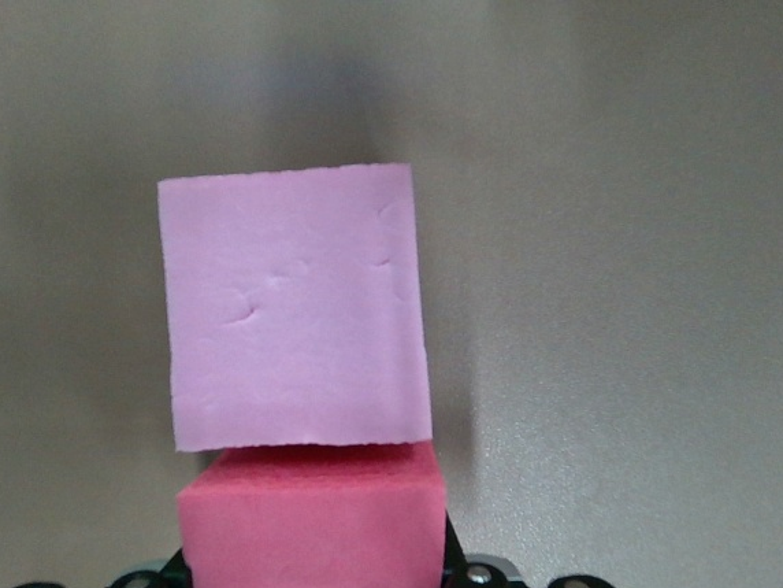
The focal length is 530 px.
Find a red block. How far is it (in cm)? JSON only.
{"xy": [314, 542], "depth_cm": 11.4}
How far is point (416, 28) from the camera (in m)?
0.177
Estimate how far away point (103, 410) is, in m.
0.181
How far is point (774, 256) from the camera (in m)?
0.170
